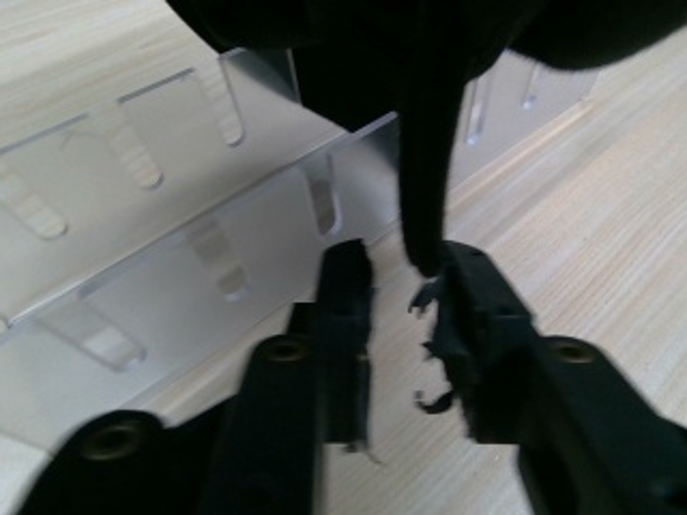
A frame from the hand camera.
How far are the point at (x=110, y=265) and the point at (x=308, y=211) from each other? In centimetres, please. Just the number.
10.5
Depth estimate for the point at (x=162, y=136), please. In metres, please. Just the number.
0.175
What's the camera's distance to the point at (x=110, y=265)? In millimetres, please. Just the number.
200
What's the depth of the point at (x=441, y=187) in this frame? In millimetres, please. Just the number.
82
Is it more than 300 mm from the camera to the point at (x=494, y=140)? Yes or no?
no
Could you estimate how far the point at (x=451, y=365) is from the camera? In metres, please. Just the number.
0.085
